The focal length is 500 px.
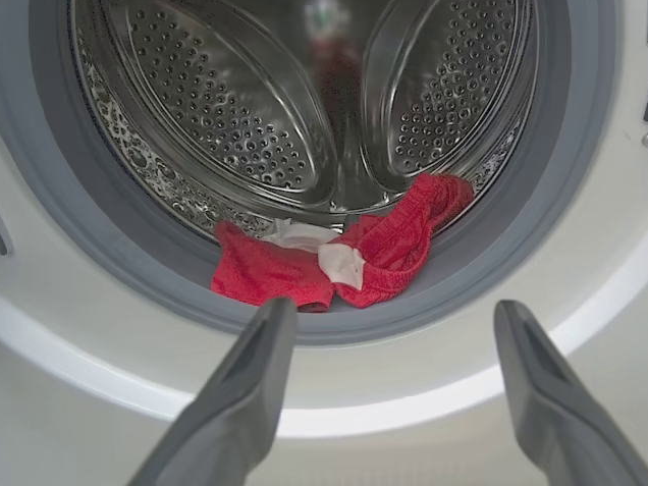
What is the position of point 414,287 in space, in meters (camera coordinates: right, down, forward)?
(0.065, 0.033, 0.351)

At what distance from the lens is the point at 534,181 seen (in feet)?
0.98

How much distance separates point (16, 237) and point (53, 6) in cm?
13.7

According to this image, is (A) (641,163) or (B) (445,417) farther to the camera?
(B) (445,417)

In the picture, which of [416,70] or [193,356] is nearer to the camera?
[193,356]

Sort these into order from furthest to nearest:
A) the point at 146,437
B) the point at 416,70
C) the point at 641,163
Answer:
1. the point at 416,70
2. the point at 146,437
3. the point at 641,163

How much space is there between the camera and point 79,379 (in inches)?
14.53

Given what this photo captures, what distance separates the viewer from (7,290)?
1.118 feet

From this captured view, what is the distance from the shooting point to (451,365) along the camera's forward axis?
0.37 meters

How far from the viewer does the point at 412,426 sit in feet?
1.32

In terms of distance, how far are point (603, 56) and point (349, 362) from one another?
0.852 ft

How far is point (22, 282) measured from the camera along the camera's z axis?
340 millimetres

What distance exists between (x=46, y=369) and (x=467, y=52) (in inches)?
20.49

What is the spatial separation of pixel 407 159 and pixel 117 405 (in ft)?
1.44

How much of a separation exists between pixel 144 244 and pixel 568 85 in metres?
0.27

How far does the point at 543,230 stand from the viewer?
31.2 centimetres

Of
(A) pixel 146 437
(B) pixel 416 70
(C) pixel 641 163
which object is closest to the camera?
(C) pixel 641 163

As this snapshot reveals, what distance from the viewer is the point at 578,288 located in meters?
0.32

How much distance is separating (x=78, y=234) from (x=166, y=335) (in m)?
0.09

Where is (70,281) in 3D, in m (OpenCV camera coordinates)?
(-0.160, 0.026, 0.344)

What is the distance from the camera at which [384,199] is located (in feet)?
2.20

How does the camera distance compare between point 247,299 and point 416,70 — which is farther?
point 416,70

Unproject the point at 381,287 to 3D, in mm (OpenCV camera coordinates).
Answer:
(41, 32, 351)
